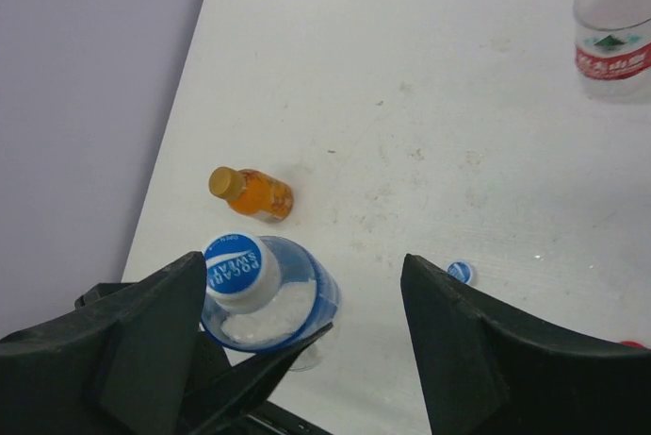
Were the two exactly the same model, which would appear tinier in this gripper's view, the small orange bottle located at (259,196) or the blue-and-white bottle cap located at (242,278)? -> the small orange bottle
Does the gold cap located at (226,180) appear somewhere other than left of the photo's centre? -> no
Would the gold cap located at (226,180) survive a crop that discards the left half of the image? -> no
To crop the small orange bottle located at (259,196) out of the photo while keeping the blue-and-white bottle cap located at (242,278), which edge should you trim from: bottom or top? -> top
